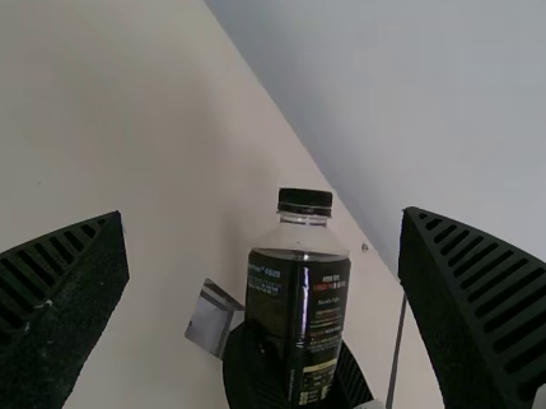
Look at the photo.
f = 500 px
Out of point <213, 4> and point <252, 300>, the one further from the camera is point <213, 4>.
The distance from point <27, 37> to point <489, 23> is 337 mm.
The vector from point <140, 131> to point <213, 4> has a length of 159 mm.
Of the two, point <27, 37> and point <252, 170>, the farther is point <252, 170>.
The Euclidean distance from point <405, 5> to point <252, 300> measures 268 mm.
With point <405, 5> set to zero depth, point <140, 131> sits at -53 mm.
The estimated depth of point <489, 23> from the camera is 397 mm.
